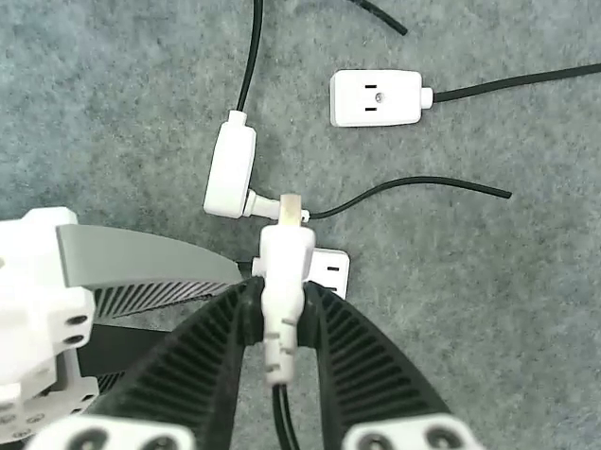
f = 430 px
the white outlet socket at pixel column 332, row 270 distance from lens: 9.7 in
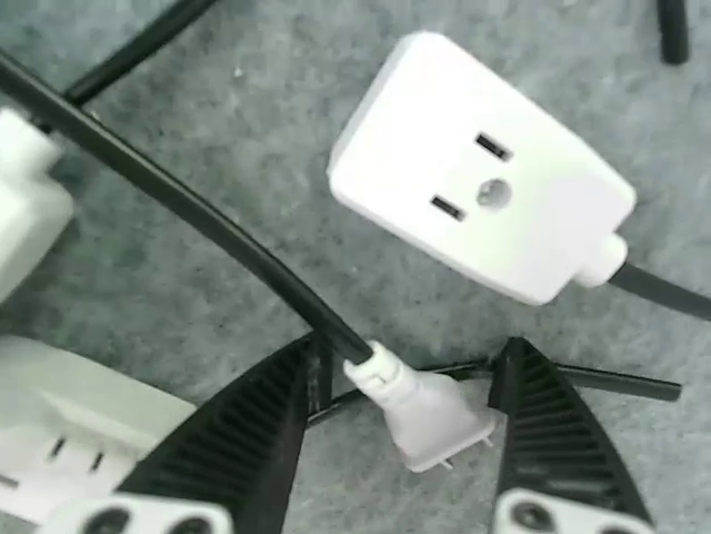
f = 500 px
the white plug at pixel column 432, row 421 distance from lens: 4.4 in
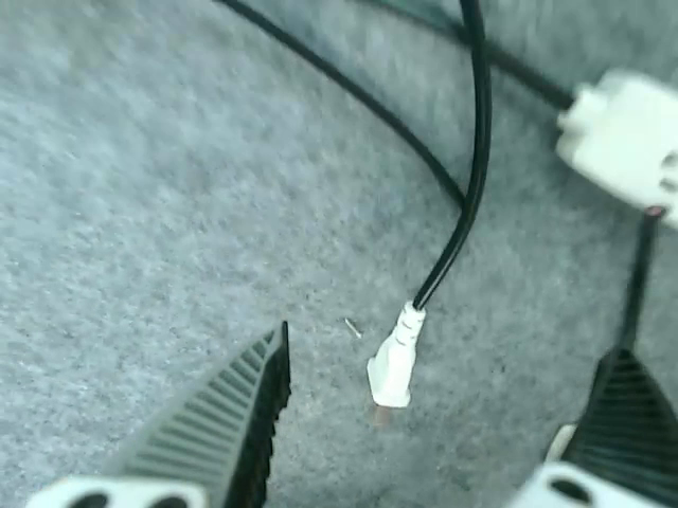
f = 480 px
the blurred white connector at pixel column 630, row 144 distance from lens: 5.3 in
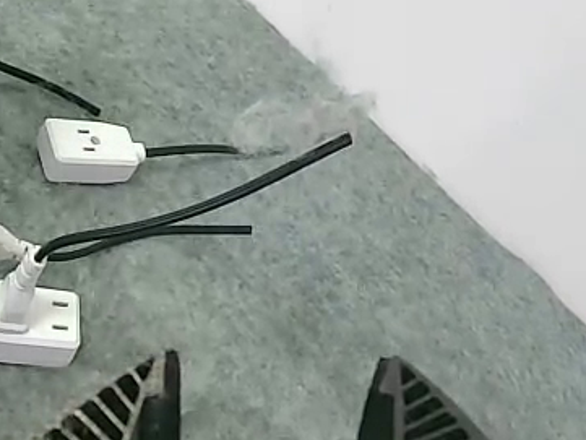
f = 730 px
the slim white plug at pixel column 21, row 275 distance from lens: 11.1 in
